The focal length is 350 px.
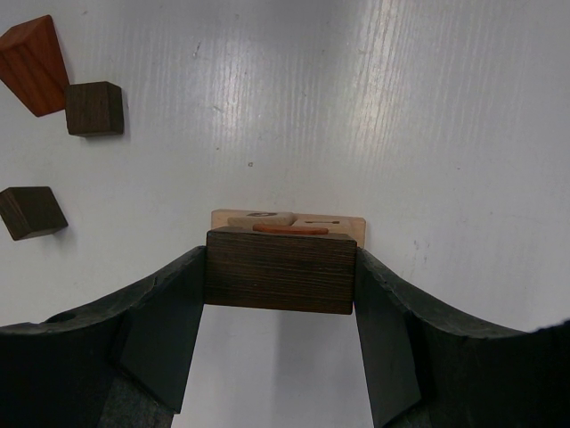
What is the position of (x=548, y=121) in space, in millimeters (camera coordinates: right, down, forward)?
(142, -50, 192)

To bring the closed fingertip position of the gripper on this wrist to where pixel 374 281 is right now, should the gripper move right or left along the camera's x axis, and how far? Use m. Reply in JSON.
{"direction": "right", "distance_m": 0.031}

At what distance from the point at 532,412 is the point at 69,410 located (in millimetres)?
74

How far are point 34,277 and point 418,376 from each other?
0.870 ft

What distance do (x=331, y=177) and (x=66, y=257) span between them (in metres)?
0.185

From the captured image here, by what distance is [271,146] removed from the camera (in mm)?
211

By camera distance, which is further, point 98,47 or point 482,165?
point 98,47

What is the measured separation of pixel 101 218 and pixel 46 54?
103 millimetres

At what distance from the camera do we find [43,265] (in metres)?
0.237

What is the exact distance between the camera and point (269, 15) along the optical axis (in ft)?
0.669

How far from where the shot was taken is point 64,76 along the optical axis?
0.219 m

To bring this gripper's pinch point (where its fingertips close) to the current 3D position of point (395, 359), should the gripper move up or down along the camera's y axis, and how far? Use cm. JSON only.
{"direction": "down", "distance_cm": 1.7}

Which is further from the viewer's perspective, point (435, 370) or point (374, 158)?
point (374, 158)

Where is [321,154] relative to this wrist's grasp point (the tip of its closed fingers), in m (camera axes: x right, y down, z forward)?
(0.022, -0.052, 0.059)

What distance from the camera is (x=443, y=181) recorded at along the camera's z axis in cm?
20.1

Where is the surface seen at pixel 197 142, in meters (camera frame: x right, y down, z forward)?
(-0.059, -0.043, 0.216)

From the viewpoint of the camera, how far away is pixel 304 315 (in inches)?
8.60

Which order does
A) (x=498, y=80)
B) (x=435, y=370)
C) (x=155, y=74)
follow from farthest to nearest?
(x=155, y=74) → (x=498, y=80) → (x=435, y=370)

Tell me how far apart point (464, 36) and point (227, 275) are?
18.1cm

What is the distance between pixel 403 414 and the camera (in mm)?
79

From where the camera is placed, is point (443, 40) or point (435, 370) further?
point (443, 40)

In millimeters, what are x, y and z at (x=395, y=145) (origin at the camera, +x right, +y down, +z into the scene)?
(60, -38, 203)

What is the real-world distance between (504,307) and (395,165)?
0.105 metres

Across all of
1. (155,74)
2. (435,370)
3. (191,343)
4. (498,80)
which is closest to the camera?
(435,370)

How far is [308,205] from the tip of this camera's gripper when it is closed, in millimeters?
68

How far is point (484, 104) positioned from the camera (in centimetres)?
19.5

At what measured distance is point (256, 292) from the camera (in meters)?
0.137
